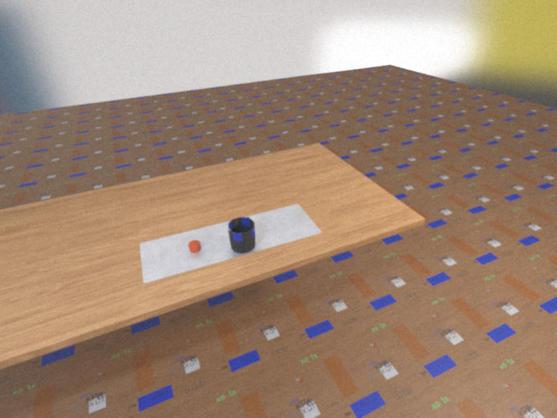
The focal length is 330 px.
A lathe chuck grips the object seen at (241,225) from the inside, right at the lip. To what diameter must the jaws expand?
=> about 8.4 cm
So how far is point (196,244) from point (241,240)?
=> about 16.4 cm
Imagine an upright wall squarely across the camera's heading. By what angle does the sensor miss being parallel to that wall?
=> about 34°
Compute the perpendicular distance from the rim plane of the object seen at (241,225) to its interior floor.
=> about 8.2 cm
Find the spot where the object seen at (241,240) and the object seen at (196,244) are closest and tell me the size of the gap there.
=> about 10.0 cm
